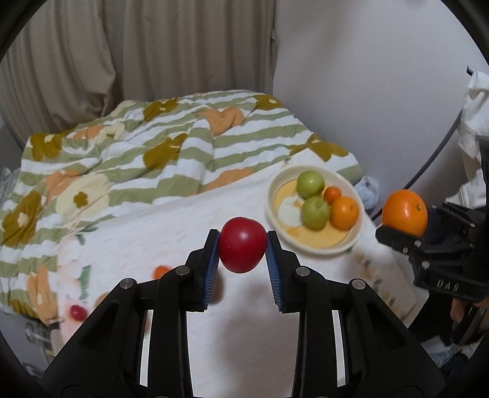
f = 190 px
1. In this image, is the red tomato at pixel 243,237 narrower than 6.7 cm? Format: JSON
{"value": true}
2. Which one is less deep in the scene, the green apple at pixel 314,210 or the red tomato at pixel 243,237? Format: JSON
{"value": "red tomato"}
